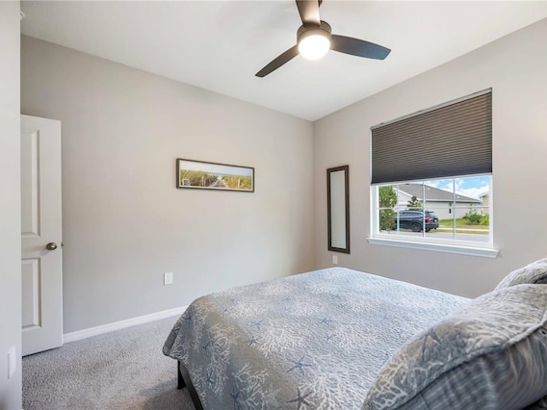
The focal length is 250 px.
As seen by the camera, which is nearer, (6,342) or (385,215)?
(6,342)

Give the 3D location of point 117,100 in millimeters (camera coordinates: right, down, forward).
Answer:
(-1531, -1033, 2542)

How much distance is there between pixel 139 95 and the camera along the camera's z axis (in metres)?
2.64

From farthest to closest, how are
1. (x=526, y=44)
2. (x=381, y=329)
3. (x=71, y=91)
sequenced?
(x=71, y=91) → (x=526, y=44) → (x=381, y=329)

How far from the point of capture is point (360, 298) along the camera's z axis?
5.06ft

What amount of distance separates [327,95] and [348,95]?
256 mm

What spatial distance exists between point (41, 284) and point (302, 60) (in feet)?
9.92

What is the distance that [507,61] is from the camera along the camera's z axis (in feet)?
6.67

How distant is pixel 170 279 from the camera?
9.23 ft

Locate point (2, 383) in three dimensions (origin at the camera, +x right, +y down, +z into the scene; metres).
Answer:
(-1.35, 0.89, 1.30)

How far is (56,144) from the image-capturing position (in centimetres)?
219

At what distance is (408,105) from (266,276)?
277 cm

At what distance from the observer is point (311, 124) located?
4.02m

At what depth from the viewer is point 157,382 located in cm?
176

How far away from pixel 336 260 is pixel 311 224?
696 millimetres

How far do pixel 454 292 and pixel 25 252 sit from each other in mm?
3775

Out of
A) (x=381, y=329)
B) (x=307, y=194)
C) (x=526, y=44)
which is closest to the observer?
(x=381, y=329)

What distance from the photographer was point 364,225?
3209mm

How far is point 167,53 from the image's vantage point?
237cm

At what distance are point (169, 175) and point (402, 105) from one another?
2731 millimetres

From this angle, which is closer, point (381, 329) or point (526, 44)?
point (381, 329)

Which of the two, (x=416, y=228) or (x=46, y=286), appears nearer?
(x=46, y=286)

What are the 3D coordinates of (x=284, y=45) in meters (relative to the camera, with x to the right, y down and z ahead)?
(0.10, -1.41, 2.22)
